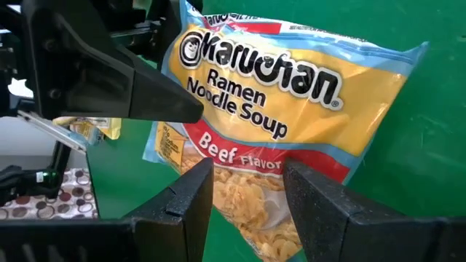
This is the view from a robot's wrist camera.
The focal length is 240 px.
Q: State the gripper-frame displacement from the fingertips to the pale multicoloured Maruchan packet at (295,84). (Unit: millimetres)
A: 17 mm to the right, 38 mm up and 8 mm forward, relative to the hand.
